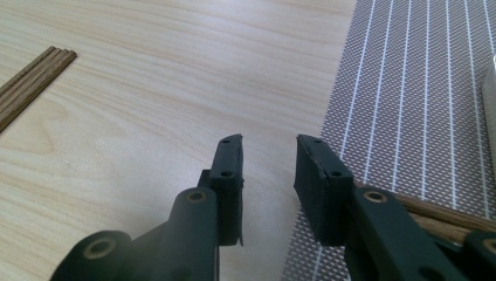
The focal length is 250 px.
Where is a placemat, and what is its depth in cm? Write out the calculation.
Position in the image: (405, 132)
Edges: (328, 109), (482, 109)
Span in the image = 482 - 328 = 154 px
True span ≈ 8.4 cm
Depth = focal length * true span / span in the image = 250 * 8.4 / 154 = 13.6 cm
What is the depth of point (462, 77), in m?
0.149
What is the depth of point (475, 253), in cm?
5.3
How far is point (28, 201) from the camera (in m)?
0.117
